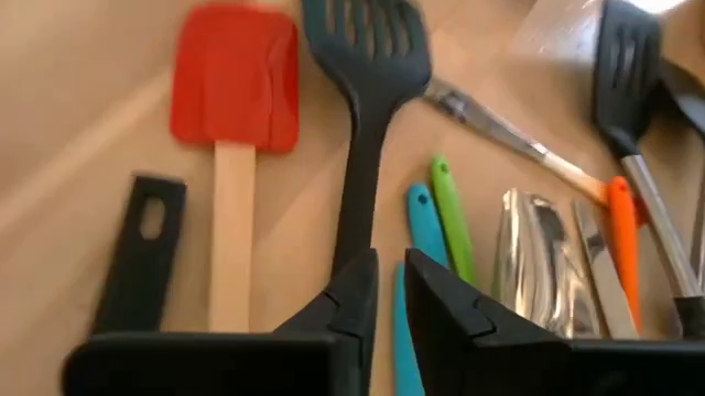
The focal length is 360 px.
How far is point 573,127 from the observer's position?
0.878 feet

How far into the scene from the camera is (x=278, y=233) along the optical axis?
0.179m

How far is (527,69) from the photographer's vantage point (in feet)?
0.865

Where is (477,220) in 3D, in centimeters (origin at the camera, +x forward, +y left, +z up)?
(22.1, -7.6, -1.2)

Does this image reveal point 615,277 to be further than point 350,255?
Yes

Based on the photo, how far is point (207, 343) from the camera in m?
0.035

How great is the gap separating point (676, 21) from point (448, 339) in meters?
0.457

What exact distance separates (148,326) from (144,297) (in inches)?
0.45

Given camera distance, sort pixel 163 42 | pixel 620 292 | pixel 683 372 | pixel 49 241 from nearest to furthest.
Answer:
pixel 683 372, pixel 49 241, pixel 163 42, pixel 620 292

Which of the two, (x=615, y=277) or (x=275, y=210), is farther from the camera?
(x=615, y=277)

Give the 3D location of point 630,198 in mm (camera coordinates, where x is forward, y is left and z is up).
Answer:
(250, -195, 2)

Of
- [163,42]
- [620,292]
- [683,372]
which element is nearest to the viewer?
[683,372]

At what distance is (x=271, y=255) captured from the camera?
6.90 inches

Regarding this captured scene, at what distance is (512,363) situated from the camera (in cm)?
4.6

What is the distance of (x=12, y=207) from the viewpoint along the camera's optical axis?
0.477 feet

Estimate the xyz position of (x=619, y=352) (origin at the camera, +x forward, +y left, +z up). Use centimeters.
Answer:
(3.4, -2.6, -1.5)

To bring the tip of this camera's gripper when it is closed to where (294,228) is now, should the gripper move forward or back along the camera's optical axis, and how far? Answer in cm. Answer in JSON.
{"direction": "forward", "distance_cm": 7.3}

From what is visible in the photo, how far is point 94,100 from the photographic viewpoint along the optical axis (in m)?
0.163

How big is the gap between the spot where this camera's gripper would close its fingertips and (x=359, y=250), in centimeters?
6.9

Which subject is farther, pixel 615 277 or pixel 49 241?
pixel 615 277

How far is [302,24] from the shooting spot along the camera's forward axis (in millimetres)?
208

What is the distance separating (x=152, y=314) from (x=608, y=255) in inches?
10.99

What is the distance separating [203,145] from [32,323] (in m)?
0.099

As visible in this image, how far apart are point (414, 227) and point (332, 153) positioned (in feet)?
0.203

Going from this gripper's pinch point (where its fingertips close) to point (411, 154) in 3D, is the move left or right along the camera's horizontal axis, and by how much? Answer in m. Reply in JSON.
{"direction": "right", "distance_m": 0.023}

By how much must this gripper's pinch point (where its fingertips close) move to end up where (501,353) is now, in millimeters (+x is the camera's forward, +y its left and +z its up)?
(-61, -10, -2)

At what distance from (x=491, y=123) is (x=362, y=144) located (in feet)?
0.352
